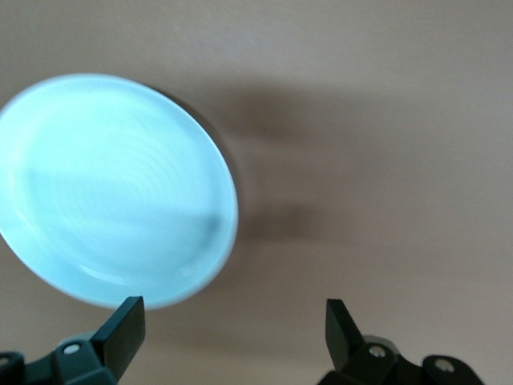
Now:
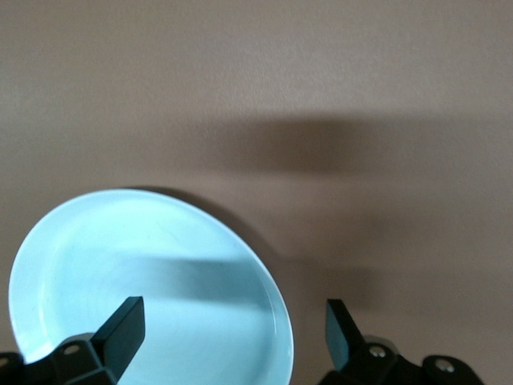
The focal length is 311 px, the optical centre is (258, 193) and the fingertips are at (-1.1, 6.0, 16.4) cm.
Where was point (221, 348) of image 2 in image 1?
[178, 220]
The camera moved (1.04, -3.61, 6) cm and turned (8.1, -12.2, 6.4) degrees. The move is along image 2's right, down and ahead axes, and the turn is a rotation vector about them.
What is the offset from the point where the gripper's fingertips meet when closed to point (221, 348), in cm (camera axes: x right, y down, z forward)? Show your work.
Same point in image 1: (178, 220)
Lens distortion: small
Corrected for the turn = (178, 220) rotated by (-8.1, 12.2, -6.4) degrees = (251, 269)
Disparity in y = 269 - 348 = -79 px
Pixels from centre = 269 - 193 = 76 px
Depth = (focal length * move down - pixels from centre * move ahead) / disparity = (311 * (-3.61) - 76 * 6) / (-79) = (-1122.71 - 456) / (-79) = -1578.71 / (-79) = 20.0 cm
Right of the camera = (x - centre x) * depth / focal length = (221 - 258) * 20.0 / 311 = -2.4 cm
Down from the camera = (y - centre y) * depth / focal length = (348 - 193) * 20.0 / 311 = 10.0 cm
From the fingertips = (right, down, depth) - fingertips = (-2.4, 10.0, 20.0) - (-1.1, 6.0, 16.4) = (-1.3, 4.0, 3.6) cm
Between the fingers? no
